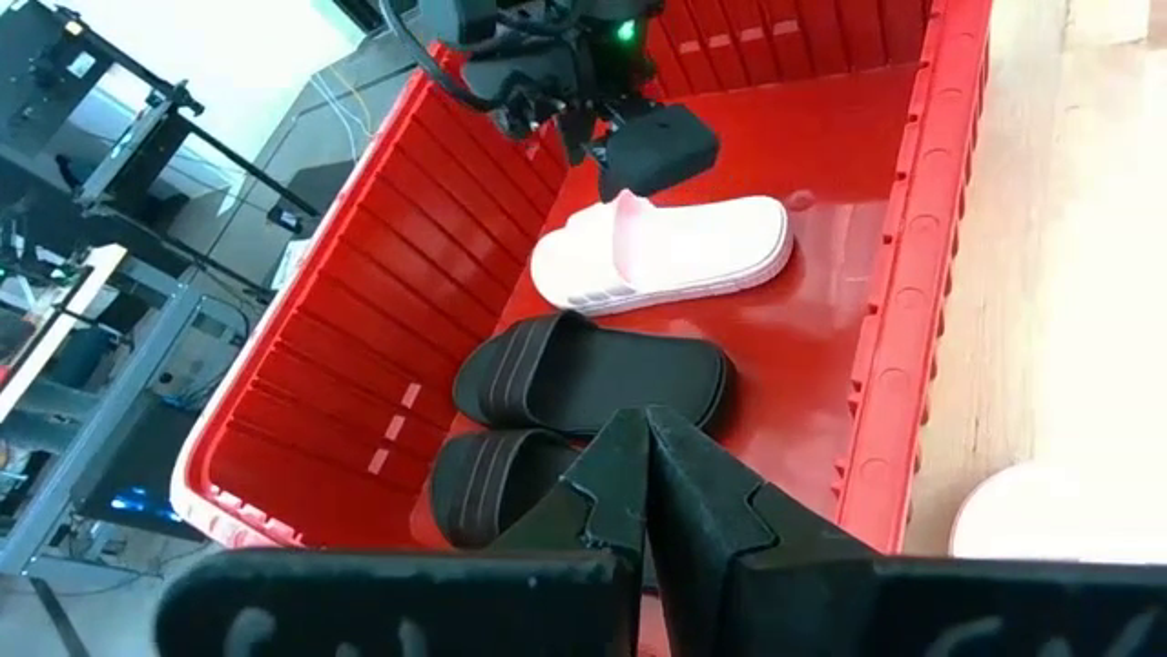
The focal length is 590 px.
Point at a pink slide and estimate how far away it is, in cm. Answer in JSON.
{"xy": [639, 254], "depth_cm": 51.8}
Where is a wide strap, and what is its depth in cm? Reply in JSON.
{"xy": [504, 391], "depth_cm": 47.9}
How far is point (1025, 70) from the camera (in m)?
0.461
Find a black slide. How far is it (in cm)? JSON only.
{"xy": [557, 373], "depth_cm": 48.1}
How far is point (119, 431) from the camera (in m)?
2.224
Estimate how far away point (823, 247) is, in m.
0.472
